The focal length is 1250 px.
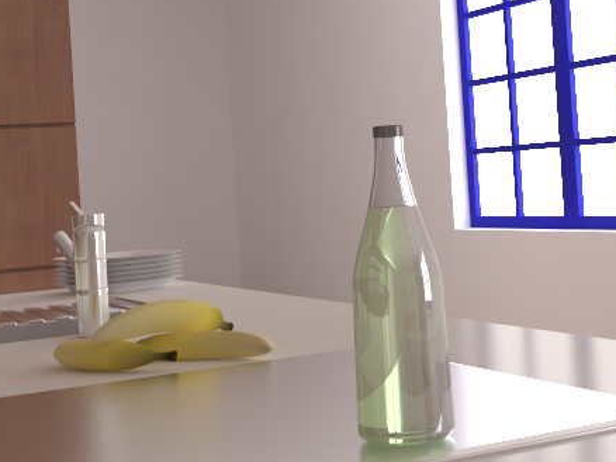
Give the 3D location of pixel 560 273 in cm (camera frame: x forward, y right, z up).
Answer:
(534, 109, -18)

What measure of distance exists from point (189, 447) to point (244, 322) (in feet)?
2.87

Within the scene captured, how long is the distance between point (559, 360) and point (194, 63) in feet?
25.1

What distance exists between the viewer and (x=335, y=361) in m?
1.34

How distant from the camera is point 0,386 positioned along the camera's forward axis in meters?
1.38

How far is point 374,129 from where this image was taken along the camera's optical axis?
91 centimetres

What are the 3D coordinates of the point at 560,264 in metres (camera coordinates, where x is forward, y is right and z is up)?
(5.33, 1.09, -0.15)

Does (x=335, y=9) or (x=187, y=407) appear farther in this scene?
(x=335, y=9)

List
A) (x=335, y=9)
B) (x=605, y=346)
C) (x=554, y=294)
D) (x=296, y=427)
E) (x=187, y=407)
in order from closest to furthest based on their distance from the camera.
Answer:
(x=296, y=427) → (x=187, y=407) → (x=605, y=346) → (x=554, y=294) → (x=335, y=9)

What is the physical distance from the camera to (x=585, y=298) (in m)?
5.19

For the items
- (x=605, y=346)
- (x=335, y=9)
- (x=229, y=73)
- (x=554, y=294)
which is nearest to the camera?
(x=605, y=346)

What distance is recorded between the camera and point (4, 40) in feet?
11.7

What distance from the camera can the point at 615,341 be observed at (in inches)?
53.4

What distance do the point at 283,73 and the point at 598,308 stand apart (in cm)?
341

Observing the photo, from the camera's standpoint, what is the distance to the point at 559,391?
3.49 ft

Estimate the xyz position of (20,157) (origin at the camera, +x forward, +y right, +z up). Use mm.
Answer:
(3576, -798, 207)

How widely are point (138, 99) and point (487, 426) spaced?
307 inches

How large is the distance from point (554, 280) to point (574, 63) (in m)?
0.95

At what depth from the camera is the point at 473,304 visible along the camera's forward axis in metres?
6.03

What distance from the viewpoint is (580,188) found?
534 cm

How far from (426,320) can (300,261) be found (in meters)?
7.02

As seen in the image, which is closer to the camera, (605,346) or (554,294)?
(605,346)
